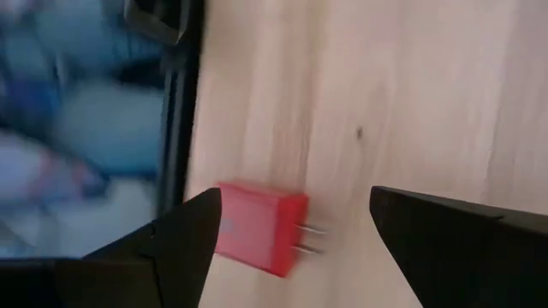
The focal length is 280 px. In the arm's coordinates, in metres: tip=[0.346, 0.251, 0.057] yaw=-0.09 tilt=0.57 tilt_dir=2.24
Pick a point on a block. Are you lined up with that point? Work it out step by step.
Block: pixel (258, 227)
Spot straight below the gripper: (335, 187)
Error right in the picture ~ -0.039 m
Error up in the picture ~ -0.023 m
Picture right, in the arm's axes = (cos(yaw), sin(yaw)) = (cos(-0.09), sin(-0.09)) = (0.996, -0.090)
Picture up, in the arm's axes = (-sin(yaw), cos(yaw)) = (0.090, 0.996)
Move = error right * picture right + error up * picture up = -0.039 * (0.996, -0.090) + (-0.023) * (0.090, 0.996) = (-0.041, -0.019) m
New position = tip + move = (0.346, 0.251) + (-0.041, -0.019) = (0.305, 0.232) m
Distance to move = sqrt((-0.041)**2 + (-0.019)**2) = 0.045 m
Lined up (within 0.02 m)? 0.045 >= 0.02, so no
